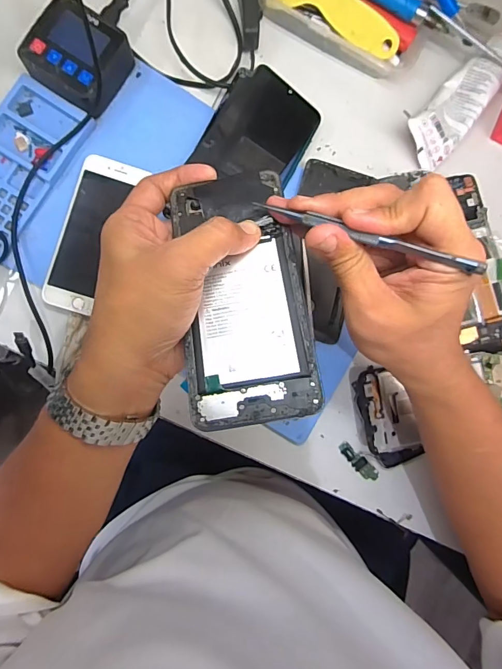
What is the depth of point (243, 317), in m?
0.24
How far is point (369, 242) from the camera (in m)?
0.23
